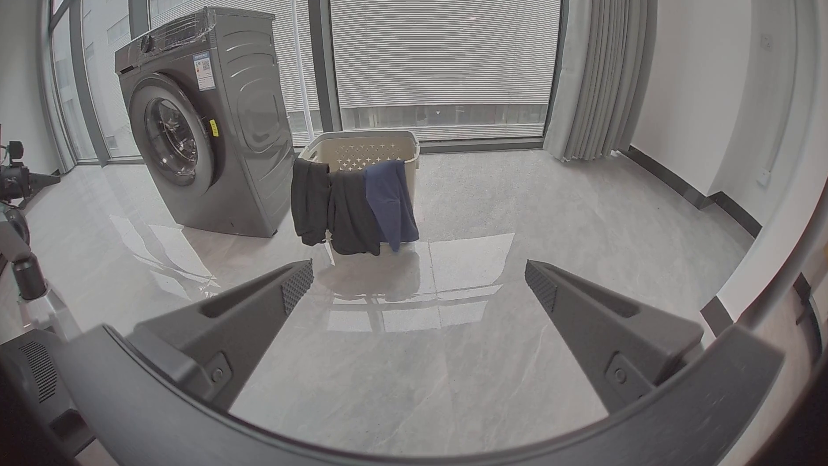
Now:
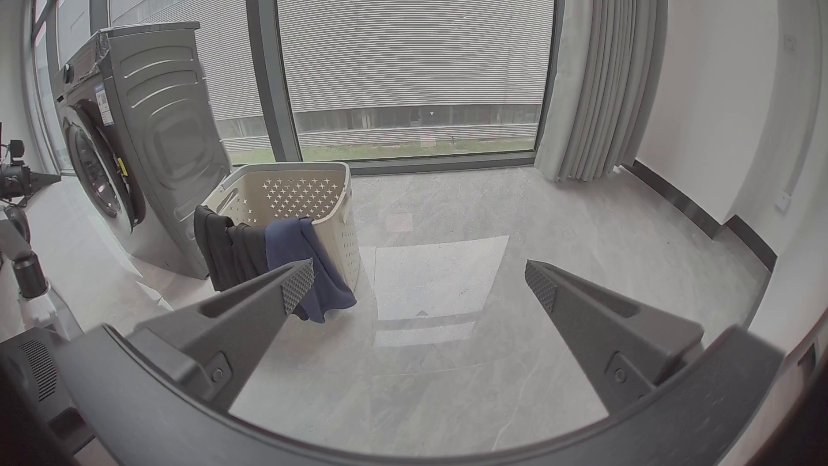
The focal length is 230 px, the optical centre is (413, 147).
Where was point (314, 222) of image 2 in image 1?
[405, 162]
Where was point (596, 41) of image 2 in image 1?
[594, 44]
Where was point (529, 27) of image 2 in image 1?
[535, 28]
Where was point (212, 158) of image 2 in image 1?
[281, 131]
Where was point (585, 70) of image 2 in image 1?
[584, 67]
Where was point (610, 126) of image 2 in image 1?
[606, 114]
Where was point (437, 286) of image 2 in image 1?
[476, 229]
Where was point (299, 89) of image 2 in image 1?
[347, 79]
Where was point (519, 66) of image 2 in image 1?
[530, 65]
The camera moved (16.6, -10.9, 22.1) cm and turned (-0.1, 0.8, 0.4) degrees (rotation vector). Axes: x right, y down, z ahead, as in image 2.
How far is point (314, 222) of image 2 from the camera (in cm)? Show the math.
Match in image 1: (405, 162)
Lens distortion: too large to triangulate
Depth: about 42.5 cm
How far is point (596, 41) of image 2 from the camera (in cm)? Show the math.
Match in image 1: (594, 44)
Lens distortion: too large to triangulate
Depth: about 79.8 cm
